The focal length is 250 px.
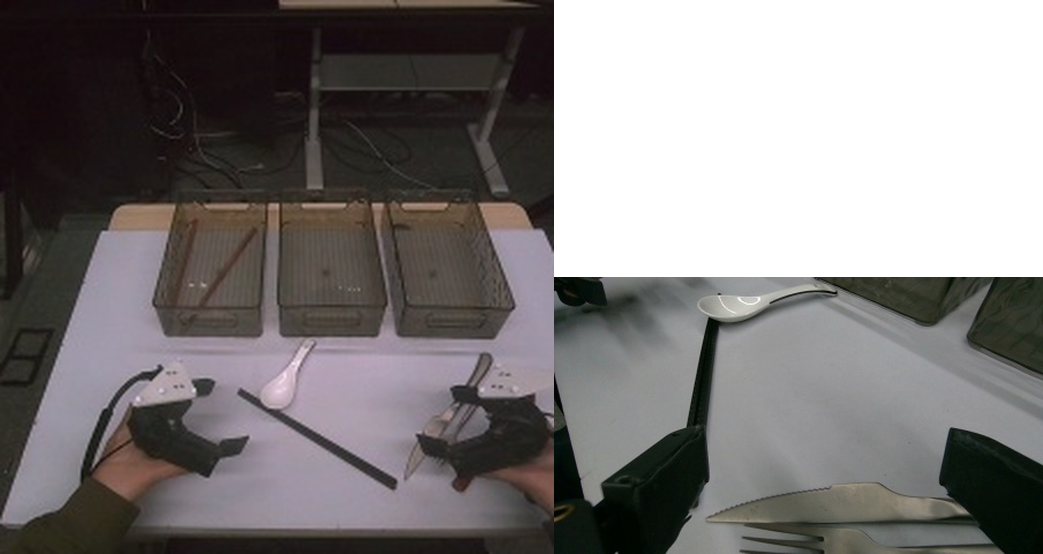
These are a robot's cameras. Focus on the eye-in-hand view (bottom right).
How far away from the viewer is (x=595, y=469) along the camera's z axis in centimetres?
17.1

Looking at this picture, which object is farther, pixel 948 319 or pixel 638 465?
pixel 948 319

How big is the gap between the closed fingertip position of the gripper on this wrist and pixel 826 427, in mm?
50

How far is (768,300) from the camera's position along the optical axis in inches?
9.47

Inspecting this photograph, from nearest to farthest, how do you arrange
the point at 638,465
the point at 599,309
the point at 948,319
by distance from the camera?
the point at 638,465
the point at 948,319
the point at 599,309

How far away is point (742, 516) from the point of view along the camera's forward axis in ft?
0.445

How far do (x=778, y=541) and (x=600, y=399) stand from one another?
7.77 inches

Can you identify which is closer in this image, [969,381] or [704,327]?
[969,381]

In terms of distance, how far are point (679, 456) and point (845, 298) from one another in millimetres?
228

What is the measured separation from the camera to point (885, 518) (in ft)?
0.406

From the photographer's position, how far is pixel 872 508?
0.127 meters

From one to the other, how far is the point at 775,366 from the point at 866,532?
136 mm

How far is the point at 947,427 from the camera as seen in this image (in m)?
0.149

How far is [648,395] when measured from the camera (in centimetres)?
20.7

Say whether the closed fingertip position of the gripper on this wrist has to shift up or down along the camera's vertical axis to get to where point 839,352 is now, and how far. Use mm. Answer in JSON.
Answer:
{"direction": "up", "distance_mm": 57}

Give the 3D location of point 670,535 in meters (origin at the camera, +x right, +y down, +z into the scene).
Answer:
(-0.033, 0.031, 0.064)

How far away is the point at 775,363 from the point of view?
8.05 inches

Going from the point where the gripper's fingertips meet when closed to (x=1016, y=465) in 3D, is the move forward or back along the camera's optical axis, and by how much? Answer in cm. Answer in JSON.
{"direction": "back", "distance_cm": 4.9}

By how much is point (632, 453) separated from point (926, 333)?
236mm

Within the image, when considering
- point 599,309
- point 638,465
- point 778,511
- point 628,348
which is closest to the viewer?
point 638,465

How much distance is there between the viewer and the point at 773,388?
7.43 inches

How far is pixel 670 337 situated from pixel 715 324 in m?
0.049

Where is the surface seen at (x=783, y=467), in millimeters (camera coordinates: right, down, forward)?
(-9, 31, 150)

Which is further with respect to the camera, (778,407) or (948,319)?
(948,319)

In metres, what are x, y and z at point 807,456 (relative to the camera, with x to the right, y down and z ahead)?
(0.005, 0.025, 0.152)

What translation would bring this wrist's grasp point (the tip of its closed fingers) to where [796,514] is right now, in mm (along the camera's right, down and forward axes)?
(-10, 45, 19)

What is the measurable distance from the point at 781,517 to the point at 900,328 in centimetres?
17.3
